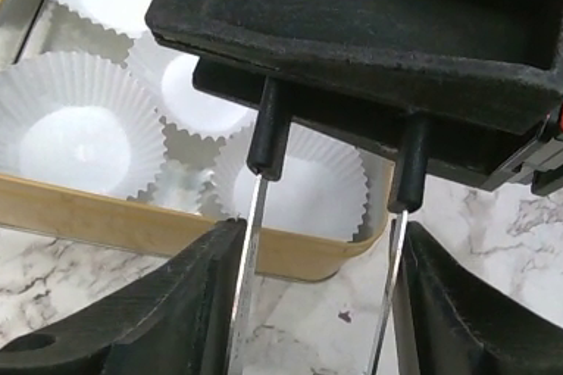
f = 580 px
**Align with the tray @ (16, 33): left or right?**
left

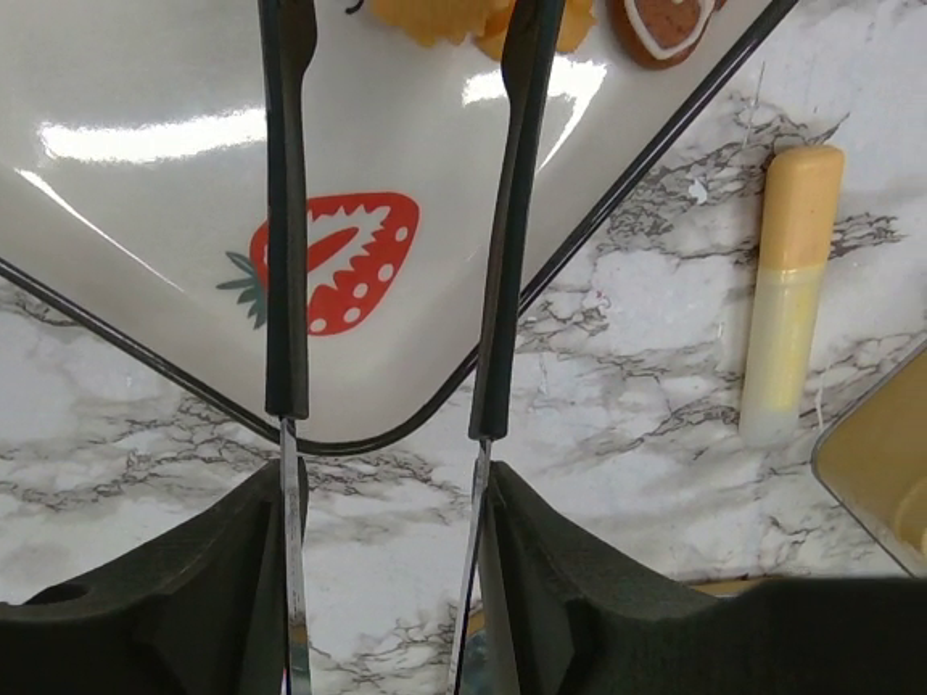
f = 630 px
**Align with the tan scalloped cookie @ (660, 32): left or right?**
right

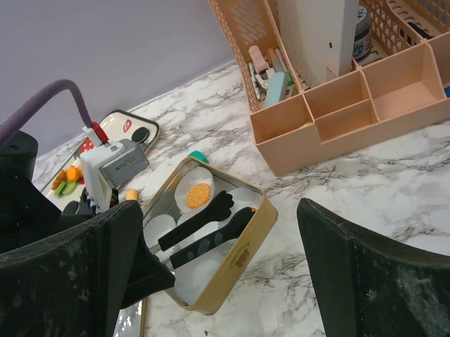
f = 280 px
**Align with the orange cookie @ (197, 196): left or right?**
left

